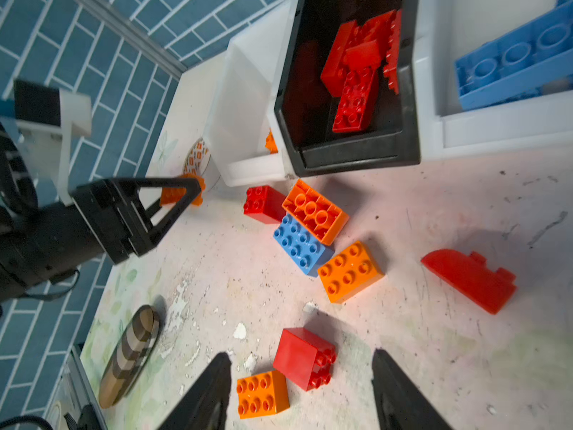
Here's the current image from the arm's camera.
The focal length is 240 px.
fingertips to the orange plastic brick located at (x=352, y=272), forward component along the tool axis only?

10.5 centimetres

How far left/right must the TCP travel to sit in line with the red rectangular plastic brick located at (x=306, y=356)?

right by 0.9 centimetres

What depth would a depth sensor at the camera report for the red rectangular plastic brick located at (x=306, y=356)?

19.7 centimetres

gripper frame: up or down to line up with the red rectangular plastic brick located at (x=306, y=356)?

down

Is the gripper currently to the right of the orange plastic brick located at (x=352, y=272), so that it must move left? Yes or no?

no

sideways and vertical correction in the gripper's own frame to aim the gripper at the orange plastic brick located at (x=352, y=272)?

right by 4.8 centimetres, then down by 3.9 centimetres

